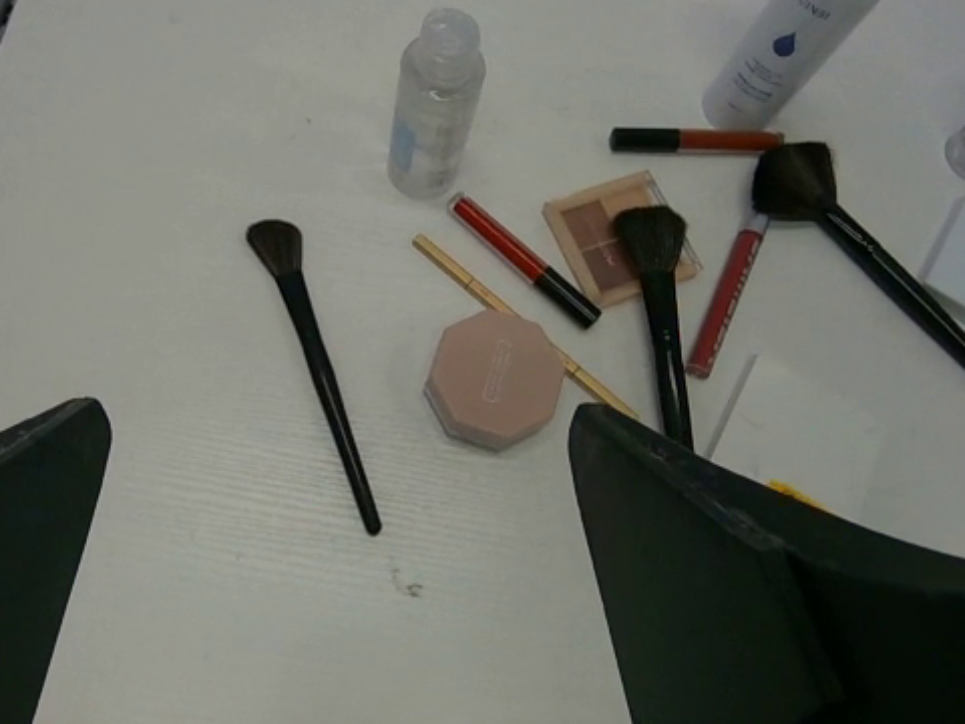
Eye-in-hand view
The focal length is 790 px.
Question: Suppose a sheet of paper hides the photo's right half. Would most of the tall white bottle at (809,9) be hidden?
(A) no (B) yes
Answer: B

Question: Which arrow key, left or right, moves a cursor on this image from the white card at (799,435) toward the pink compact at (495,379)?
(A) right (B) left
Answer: B

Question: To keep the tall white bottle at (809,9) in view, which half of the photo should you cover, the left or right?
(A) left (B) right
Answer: A

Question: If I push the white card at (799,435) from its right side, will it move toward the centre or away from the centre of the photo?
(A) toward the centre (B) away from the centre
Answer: A

